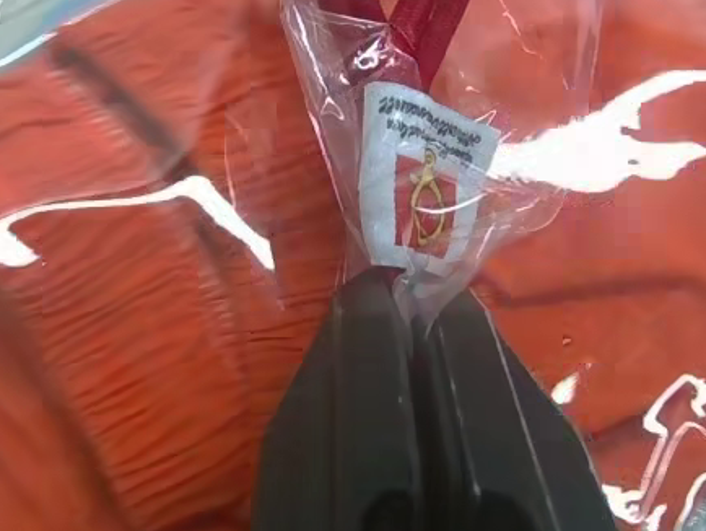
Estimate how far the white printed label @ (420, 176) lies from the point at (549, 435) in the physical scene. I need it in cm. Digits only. 3.9
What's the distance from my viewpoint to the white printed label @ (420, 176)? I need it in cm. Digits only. 8.8
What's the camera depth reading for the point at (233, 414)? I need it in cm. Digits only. 9.5
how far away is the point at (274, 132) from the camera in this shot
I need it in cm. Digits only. 11.1
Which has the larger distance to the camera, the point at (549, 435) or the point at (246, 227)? point at (246, 227)
